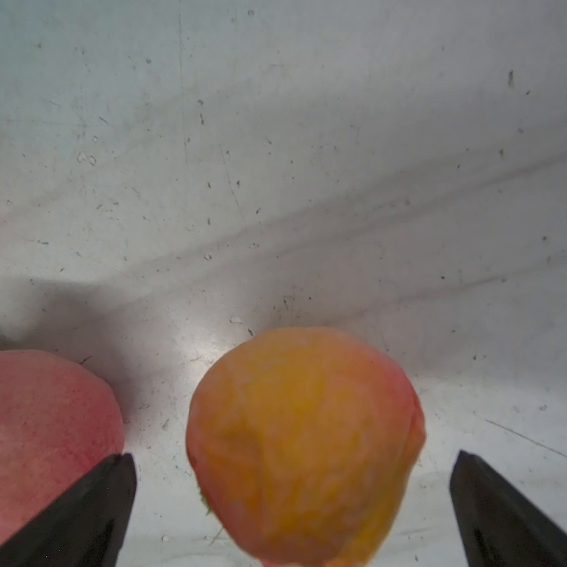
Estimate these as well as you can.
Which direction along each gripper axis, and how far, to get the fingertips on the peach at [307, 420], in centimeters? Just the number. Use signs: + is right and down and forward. (+0.2, -2.3, -0.3)
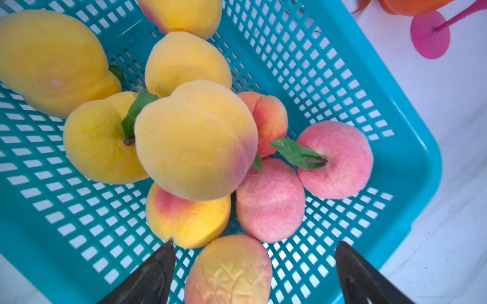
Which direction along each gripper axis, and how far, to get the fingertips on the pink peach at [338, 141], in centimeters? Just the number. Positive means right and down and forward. (+7.5, -3.0, +6.9)
